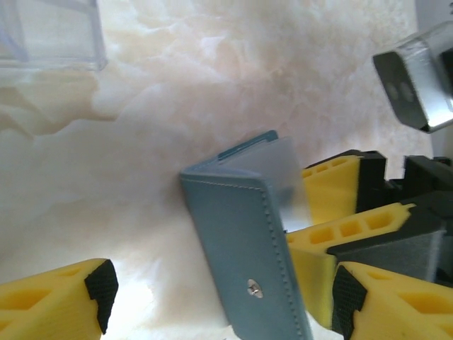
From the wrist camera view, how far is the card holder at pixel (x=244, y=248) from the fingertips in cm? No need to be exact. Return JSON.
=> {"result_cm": 3}
